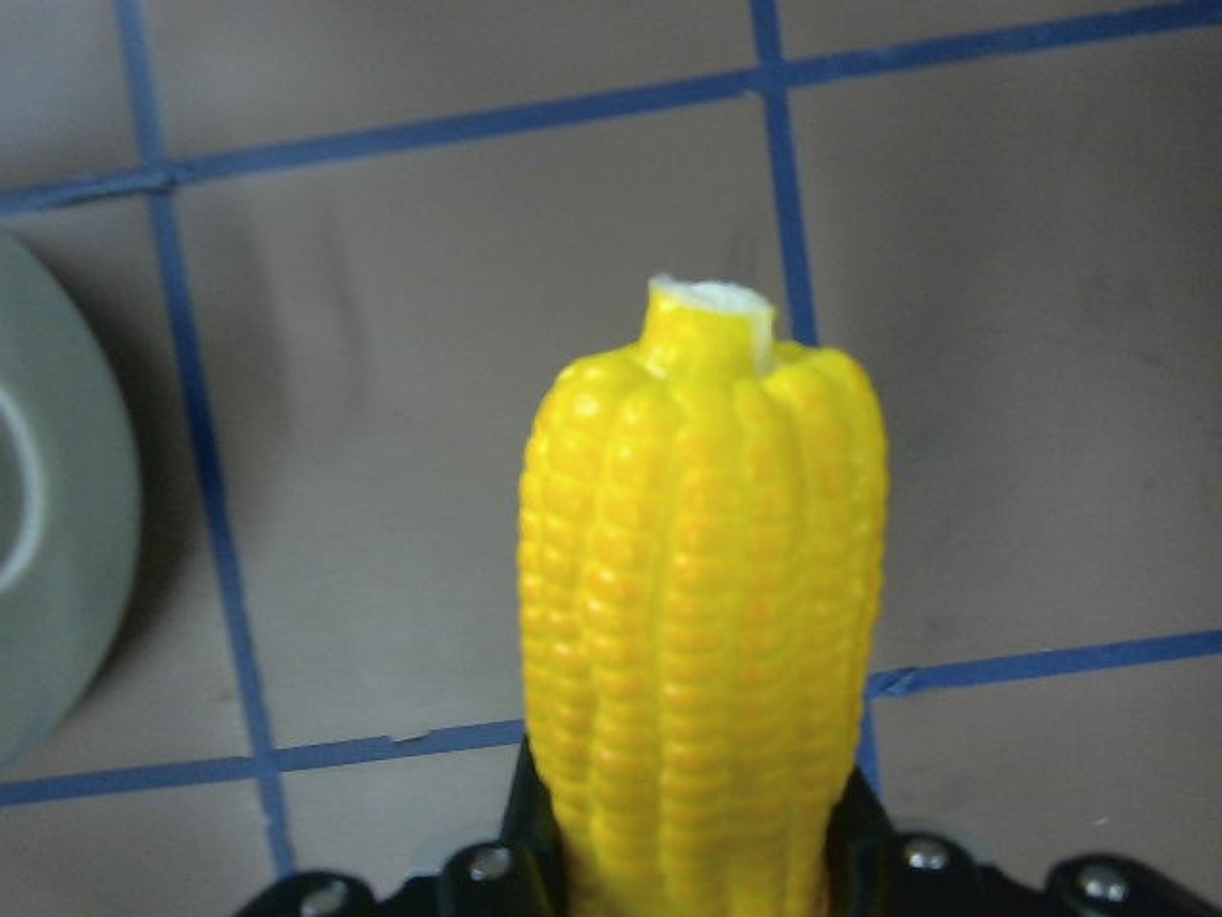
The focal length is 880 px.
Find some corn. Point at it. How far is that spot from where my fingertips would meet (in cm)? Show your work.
Where the fingertips would meet: at (682, 784), depth: about 16.0 cm
Corn: at (707, 476), depth: about 9.9 cm
Ahead = object depth - fingertip depth = 9.9 - 16.0 = -6.1 cm
Right of the fingertips: about -0.1 cm
Down from the fingertips: about -5.7 cm
Straight-line distance = sqrt(ahead^2 + right^2 + down^2) = sqrt((-6.1)^2 + (-0.1)^2 + (-5.7)^2) = 8.3 cm
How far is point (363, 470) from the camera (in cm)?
33.4
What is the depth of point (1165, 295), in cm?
32.0
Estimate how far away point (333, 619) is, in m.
0.34
